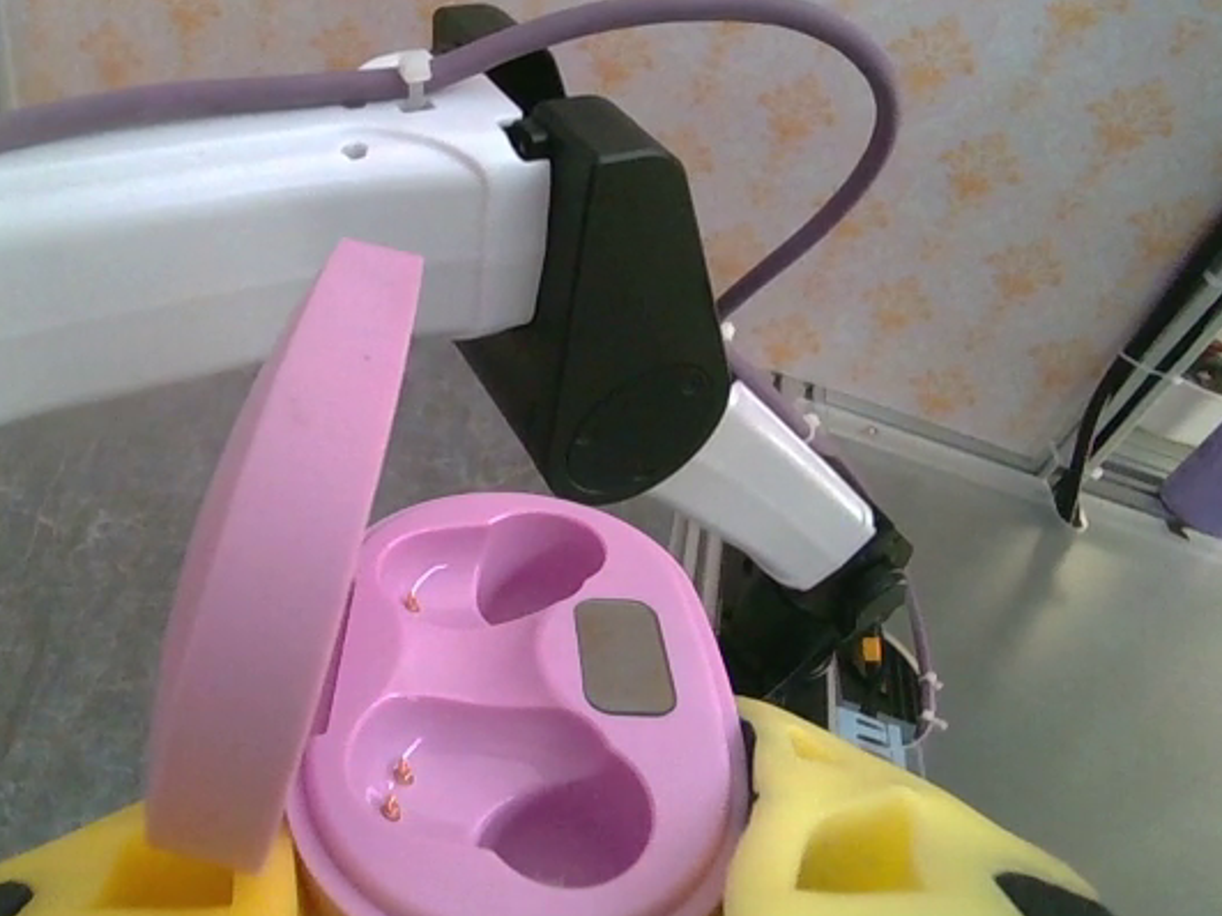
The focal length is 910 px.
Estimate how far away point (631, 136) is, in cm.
20.2
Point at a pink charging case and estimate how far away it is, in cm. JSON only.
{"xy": [475, 693], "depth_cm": 8.3}
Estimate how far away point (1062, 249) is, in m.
0.69
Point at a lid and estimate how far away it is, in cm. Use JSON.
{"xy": [286, 509], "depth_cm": 5.6}
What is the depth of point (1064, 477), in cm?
74.2
